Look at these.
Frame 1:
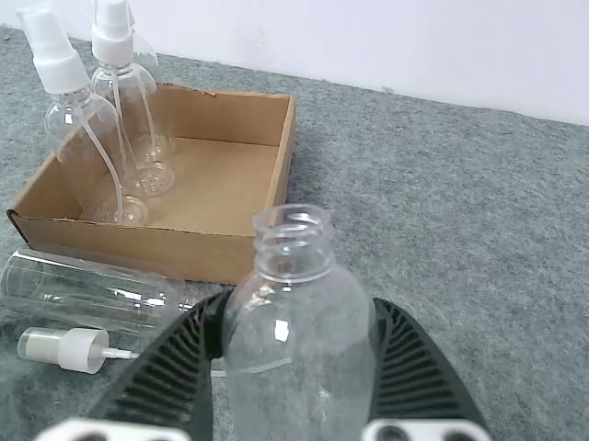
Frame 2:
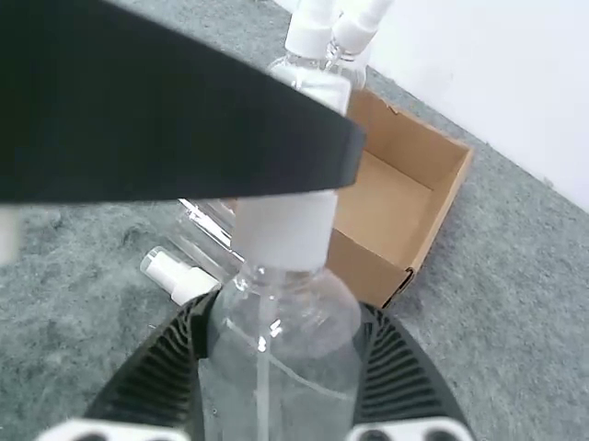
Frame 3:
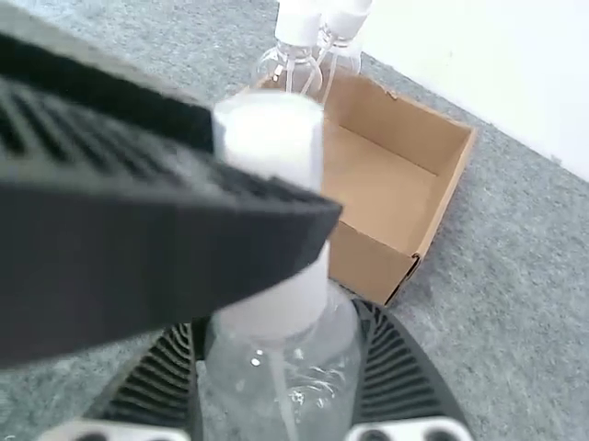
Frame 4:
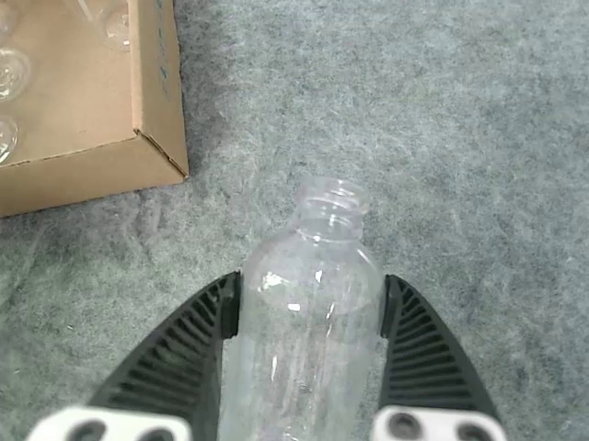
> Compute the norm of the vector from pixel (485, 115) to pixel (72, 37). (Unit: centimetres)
26.6 cm
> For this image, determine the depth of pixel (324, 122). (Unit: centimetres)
24.2 cm
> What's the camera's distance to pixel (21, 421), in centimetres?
20.3 cm
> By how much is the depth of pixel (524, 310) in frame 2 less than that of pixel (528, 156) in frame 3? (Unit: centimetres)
10.3 cm
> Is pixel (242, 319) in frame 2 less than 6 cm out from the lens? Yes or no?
No
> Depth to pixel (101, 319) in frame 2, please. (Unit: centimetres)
21.8 cm
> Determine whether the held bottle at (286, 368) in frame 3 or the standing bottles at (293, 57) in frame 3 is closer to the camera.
The held bottle
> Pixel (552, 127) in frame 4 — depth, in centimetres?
23.4 cm
